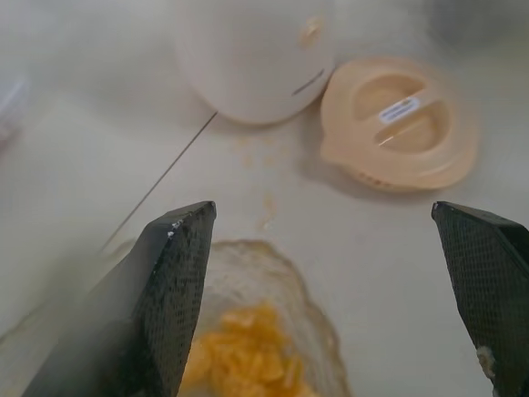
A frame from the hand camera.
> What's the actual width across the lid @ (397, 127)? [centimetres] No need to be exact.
About 12 cm.
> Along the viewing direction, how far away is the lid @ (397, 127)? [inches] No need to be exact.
About 11 in.
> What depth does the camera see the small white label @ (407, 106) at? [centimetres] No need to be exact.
About 28 cm.
